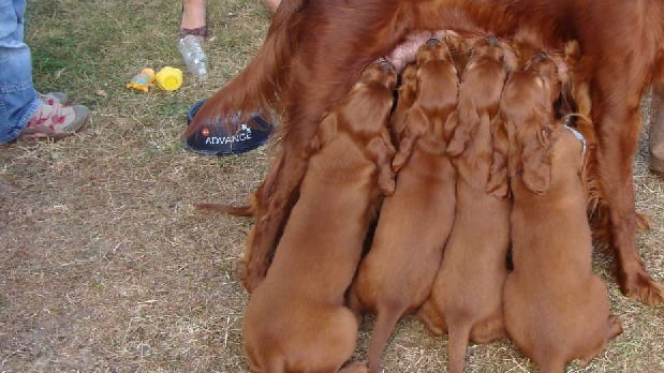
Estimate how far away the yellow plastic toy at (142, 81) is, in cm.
414.1
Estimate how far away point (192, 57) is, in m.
4.328
